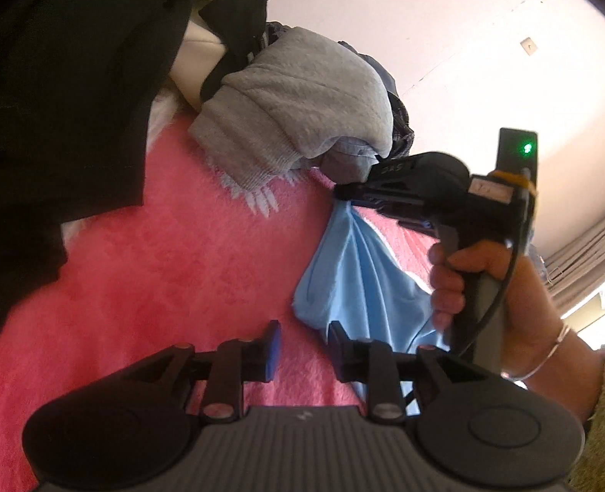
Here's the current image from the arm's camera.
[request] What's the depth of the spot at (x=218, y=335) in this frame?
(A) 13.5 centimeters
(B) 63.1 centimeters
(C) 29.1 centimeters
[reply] (A) 13.5 centimeters
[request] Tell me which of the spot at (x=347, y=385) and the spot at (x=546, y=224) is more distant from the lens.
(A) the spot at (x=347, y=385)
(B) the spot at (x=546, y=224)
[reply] (B) the spot at (x=546, y=224)
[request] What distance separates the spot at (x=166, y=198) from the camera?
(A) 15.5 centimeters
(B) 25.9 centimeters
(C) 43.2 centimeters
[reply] (A) 15.5 centimeters
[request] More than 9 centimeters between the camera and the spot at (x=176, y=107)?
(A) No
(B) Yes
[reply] (B) Yes
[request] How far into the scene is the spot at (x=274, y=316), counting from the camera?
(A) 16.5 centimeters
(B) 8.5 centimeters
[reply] (A) 16.5 centimeters
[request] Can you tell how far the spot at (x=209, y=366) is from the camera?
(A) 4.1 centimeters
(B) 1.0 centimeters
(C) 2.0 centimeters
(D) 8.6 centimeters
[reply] (D) 8.6 centimeters
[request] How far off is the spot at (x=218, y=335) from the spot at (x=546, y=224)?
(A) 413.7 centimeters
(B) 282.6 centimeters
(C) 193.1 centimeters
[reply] (C) 193.1 centimeters
